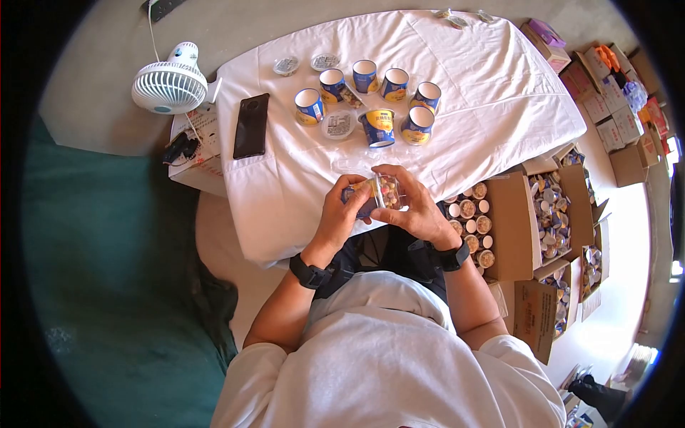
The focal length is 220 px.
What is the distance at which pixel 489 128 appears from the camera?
1.356 ft

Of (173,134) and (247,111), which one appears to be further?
(173,134)

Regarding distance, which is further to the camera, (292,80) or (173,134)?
(173,134)

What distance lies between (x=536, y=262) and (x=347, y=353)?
0.931 metres

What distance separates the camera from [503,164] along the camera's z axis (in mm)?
399

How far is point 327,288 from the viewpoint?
0.336 m

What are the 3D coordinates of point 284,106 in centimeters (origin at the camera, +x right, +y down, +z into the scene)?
(-15.2, -23.8, 42.2)

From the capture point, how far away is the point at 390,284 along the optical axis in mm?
395

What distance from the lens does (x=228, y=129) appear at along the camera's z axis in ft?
1.378

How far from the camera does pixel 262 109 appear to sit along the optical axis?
1.382 feet

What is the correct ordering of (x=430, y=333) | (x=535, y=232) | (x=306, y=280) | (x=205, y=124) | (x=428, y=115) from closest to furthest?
(x=430, y=333), (x=306, y=280), (x=428, y=115), (x=205, y=124), (x=535, y=232)

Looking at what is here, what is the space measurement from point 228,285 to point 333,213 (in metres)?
0.865

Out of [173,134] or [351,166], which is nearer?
[351,166]

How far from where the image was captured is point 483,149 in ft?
1.329

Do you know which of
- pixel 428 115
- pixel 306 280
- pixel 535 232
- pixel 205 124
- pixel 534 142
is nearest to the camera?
pixel 306 280

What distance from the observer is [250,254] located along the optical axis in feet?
1.280

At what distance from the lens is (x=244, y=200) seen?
398 mm

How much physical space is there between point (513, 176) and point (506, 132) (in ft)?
1.032

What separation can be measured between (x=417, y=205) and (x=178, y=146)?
0.679 m

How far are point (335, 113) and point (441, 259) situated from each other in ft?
1.082

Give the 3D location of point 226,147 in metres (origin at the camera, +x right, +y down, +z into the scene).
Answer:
(-0.284, -0.149, 0.415)

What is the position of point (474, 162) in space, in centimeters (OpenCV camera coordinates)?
(25.1, -10.9, 39.9)

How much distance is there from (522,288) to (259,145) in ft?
3.860
